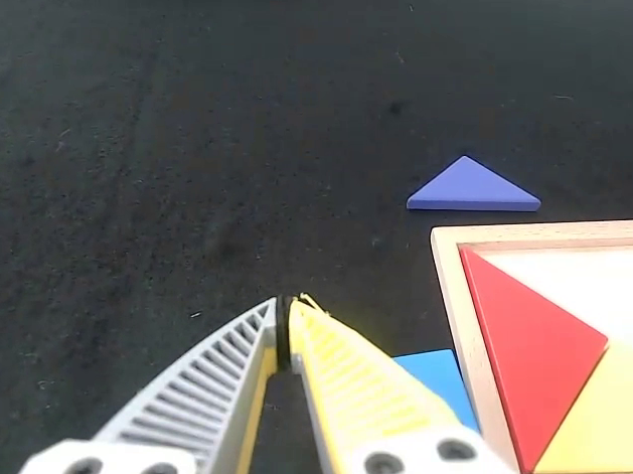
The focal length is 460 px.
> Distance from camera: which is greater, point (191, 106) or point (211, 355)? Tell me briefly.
Depth comparison of point (191, 106) and point (211, 355): the farther is point (191, 106).
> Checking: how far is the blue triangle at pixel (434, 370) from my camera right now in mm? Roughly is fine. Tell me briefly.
The camera sees the blue triangle at pixel (434, 370) at a depth of 174 mm.
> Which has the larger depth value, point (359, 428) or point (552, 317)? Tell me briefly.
Of point (359, 428) and point (552, 317), the one with the larger depth is point (552, 317).
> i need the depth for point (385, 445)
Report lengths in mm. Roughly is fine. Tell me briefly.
From where the picture was taken, point (385, 445) is about 77 mm away.
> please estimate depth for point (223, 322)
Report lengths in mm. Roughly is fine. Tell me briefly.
The camera is separated from point (223, 322) by 197 mm.
